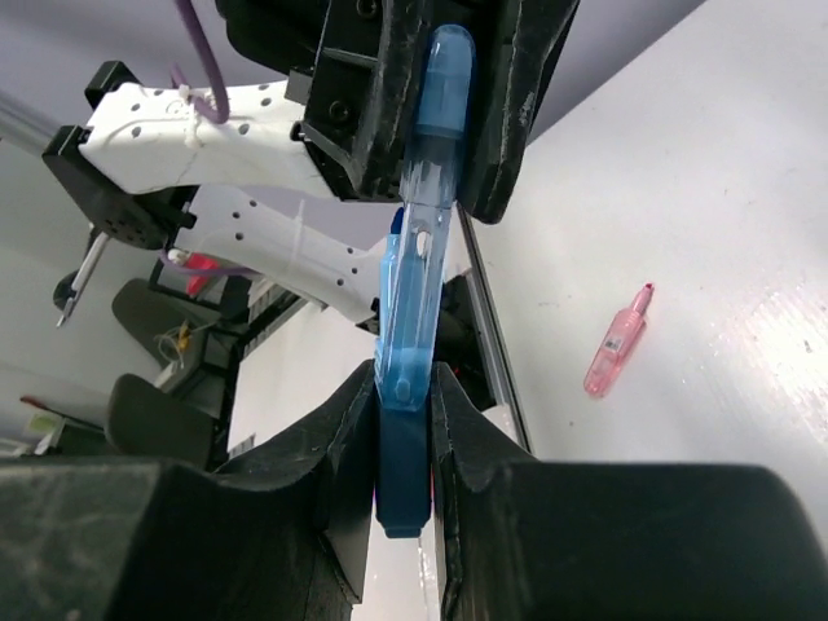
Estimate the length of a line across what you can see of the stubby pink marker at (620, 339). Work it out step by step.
Real span: about 11.7 cm
Opposite edges: (592, 396), (649, 284)
Apparent span = sqrt((649 - 592)^2 + (396 - 284)^2) = 126 px
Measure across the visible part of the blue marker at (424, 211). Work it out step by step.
Real span: about 11.2 cm
Opposite edges: (393, 536), (443, 26)
Apparent span = sqrt((443 - 393)^2 + (536 - 26)^2) = 512 px
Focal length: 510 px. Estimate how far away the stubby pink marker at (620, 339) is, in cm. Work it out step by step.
Distance = focal length * real span / apparent span = 510 * 11.7 / 126 = 47.4 cm
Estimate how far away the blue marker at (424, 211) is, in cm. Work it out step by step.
Distance = focal length * real span / apparent span = 510 * 11.2 / 512 = 11.2 cm
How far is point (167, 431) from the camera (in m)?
1.906
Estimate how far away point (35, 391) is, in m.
2.399
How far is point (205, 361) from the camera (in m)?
2.603
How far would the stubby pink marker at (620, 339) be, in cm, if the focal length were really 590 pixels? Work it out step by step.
Distance = focal length * real span / apparent span = 590 * 11.7 / 126 = 54.8 cm
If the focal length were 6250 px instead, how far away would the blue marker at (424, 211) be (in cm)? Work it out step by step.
Distance = focal length * real span / apparent span = 6250 * 11.2 / 512 = 136.7 cm
